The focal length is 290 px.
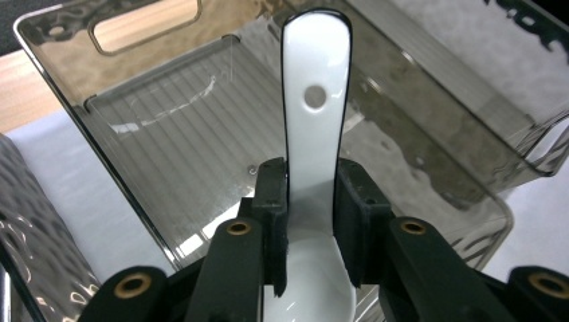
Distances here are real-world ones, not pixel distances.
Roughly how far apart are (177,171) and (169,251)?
58 millimetres

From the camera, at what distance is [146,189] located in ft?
0.678

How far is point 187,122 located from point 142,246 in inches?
3.88

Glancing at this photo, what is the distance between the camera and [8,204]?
0.142m

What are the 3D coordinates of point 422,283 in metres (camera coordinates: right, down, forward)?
(0.025, 0.022, 0.053)

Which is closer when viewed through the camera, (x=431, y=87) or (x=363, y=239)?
(x=363, y=239)

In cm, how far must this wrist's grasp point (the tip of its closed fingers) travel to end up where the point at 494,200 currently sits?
11.9

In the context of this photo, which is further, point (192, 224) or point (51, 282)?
point (192, 224)

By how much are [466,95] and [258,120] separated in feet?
0.714

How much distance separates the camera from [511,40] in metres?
0.273

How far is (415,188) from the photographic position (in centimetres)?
24.3

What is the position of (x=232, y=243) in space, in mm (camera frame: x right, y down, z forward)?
(-11, 18, 64)

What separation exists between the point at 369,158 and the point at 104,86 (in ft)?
0.734

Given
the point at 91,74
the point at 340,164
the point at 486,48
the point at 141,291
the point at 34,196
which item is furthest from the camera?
the point at 486,48

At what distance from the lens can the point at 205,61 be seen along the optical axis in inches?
10.41

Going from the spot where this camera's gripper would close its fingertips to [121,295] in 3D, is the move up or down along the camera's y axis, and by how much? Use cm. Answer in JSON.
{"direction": "down", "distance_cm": 1.8}

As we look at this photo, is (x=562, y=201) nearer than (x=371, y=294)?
No

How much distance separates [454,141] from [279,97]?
5.61 inches

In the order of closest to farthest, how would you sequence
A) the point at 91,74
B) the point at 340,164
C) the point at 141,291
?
the point at 141,291
the point at 340,164
the point at 91,74

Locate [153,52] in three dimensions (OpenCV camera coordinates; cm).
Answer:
(-10.9, -9.1, 24.2)

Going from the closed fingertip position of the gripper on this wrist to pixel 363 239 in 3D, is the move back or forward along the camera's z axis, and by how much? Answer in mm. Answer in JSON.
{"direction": "back", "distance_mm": 39}

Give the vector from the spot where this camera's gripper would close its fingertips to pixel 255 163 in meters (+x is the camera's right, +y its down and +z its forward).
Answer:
(-0.032, -0.006, 0.116)

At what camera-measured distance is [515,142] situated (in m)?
0.279

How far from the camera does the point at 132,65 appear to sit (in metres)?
0.236

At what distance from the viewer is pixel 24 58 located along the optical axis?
246 mm

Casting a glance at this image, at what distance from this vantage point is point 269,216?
74 millimetres

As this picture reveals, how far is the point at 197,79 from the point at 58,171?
12.6cm
